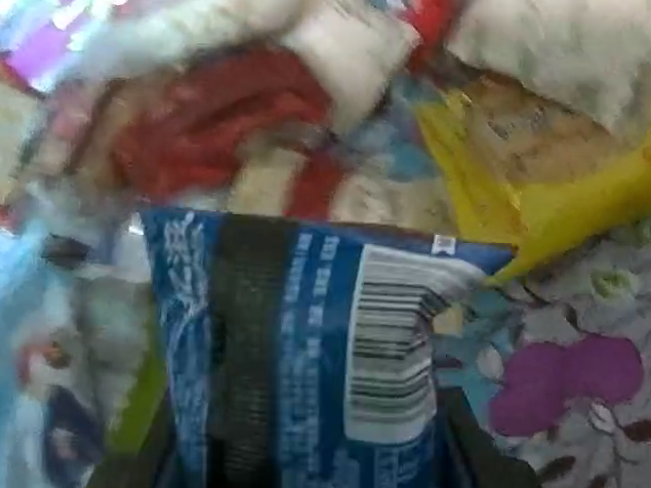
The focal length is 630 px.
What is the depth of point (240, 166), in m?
0.22
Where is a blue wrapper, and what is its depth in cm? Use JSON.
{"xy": [312, 465], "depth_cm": 9.6}
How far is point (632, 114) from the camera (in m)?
0.17
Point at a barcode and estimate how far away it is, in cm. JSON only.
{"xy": [403, 290], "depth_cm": 9.4}
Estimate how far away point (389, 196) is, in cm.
19.6
